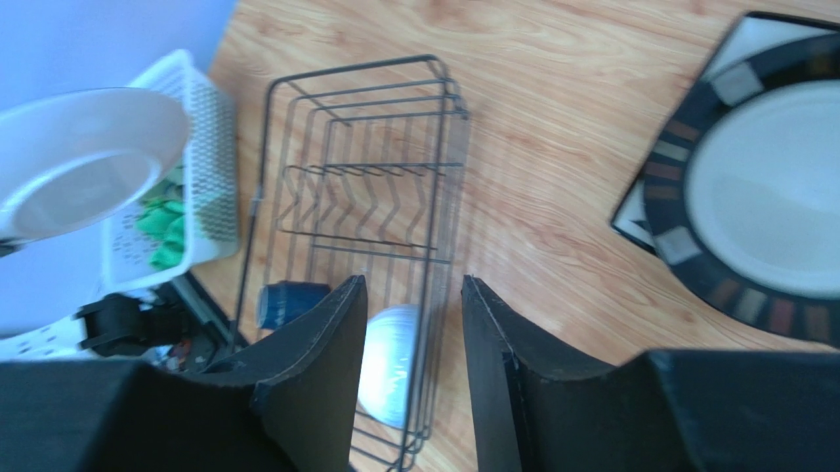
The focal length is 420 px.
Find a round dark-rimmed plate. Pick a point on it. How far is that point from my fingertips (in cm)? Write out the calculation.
Where the fingertips would meet: pixel (412, 283), depth ~ 14.9 cm
Round dark-rimmed plate: pixel (742, 166), depth ~ 34.7 cm
Forward = object depth - fingertip depth = 34.7 - 14.9 = 19.8 cm
Right of the fingertips ~ 27.2 cm
Down from the fingertips ~ -7.4 cm
Distance = sqrt(forward**2 + right**2 + down**2) = sqrt(19.8**2 + 27.2**2 + (-7.4)**2) = 34.4 cm
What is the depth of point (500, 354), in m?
0.079
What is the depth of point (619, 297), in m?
0.393
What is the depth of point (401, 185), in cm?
53.3
